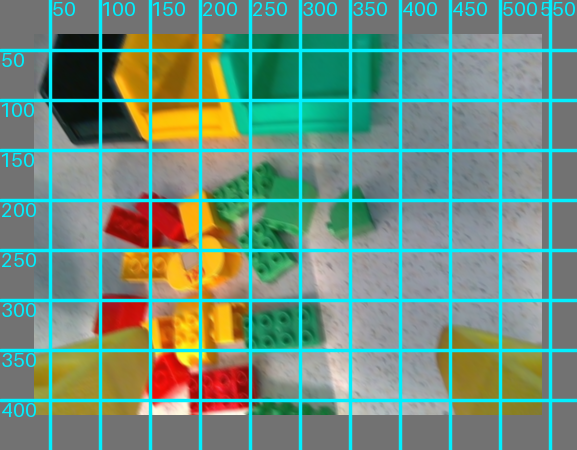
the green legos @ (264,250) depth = 268 mm
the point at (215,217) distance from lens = 286 mm
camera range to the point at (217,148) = 337 mm
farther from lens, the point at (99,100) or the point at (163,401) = the point at (99,100)
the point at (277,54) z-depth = 326 mm
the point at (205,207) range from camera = 286 mm
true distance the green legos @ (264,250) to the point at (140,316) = 156 mm
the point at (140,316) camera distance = 315 mm
